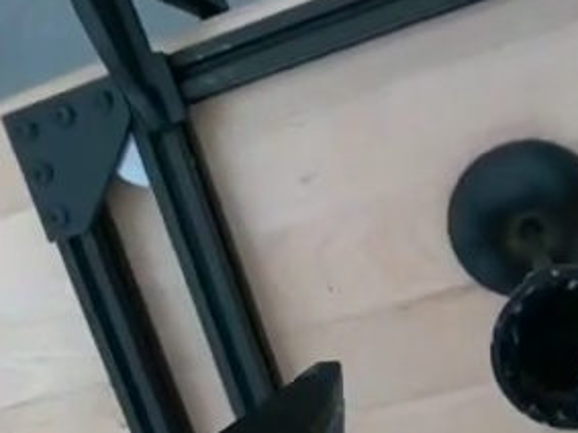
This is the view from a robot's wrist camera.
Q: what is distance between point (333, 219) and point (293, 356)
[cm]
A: 6.8 centimetres
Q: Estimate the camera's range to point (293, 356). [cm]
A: 30.8 centimetres
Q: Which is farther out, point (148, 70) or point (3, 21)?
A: Point (3, 21)
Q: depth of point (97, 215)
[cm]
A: 29.4 centimetres
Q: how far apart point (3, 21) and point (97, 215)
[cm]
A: 109.0 centimetres
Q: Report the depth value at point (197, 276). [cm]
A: 28.7 centimetres
